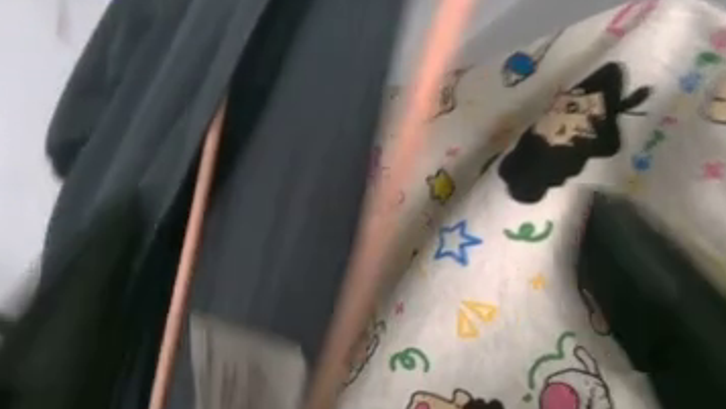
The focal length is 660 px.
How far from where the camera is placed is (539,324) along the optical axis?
0.320m

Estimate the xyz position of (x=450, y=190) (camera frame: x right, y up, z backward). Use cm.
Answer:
(4.6, 0.8, -36.2)

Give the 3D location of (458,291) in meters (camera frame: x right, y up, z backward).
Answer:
(0.049, -0.046, -0.346)

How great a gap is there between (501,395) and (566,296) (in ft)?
0.197

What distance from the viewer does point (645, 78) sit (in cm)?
28.3

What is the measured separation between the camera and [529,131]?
0.322m

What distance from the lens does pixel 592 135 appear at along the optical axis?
11.89 inches

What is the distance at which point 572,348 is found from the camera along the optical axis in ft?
1.004

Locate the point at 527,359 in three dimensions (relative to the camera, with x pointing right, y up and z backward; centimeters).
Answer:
(7.9, -7.5, -32.2)

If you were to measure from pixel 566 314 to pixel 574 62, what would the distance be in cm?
11.7

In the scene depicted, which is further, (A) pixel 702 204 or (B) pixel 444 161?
(B) pixel 444 161

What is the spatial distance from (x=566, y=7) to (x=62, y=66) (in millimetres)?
833

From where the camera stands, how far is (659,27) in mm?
282

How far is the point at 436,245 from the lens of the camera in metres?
0.353

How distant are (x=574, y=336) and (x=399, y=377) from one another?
10.4 centimetres

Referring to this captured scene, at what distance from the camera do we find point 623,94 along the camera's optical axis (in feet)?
0.956

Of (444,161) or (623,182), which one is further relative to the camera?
(444,161)

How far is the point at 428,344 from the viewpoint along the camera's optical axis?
35.7 centimetres

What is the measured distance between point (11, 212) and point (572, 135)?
0.955 meters

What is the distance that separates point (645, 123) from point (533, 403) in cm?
13.7
